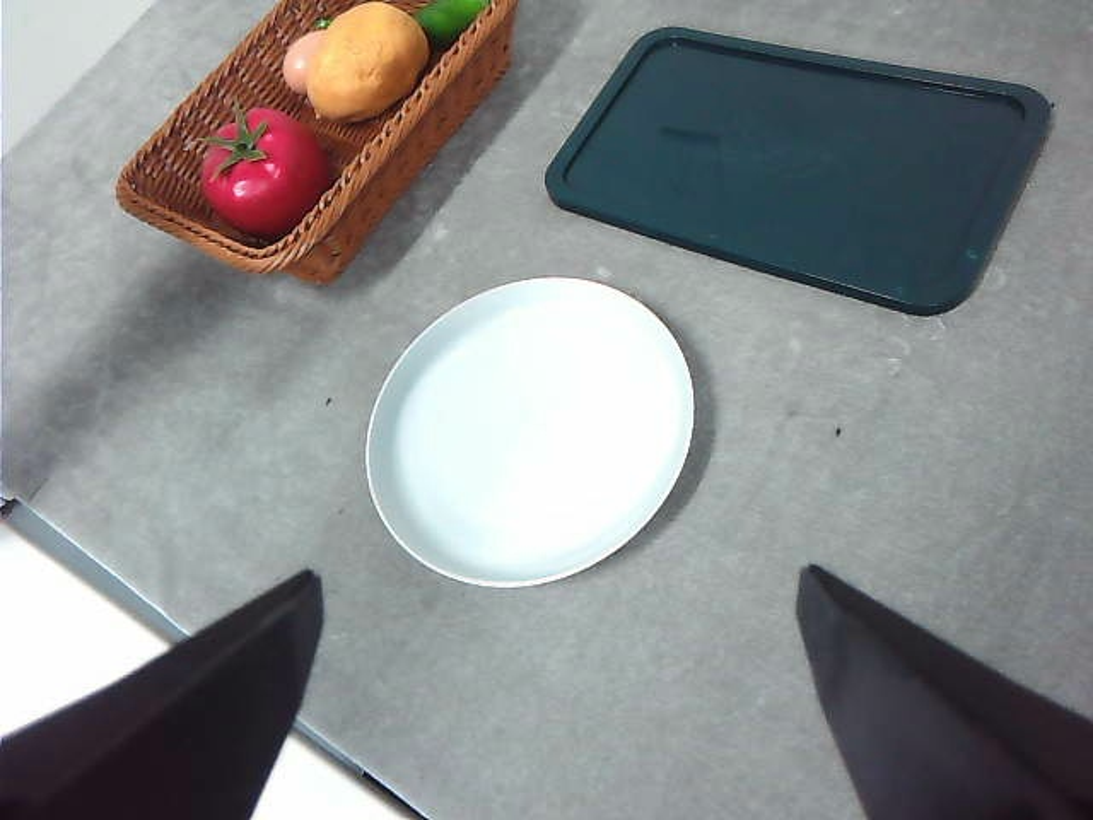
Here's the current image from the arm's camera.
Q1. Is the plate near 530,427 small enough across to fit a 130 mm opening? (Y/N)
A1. N

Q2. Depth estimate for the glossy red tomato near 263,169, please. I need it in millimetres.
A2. 504 mm

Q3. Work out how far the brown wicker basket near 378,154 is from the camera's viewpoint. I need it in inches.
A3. 19.1 in

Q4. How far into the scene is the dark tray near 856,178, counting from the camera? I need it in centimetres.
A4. 45.0 cm

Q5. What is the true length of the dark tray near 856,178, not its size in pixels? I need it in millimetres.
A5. 266 mm

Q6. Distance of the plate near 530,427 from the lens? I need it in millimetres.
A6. 431 mm

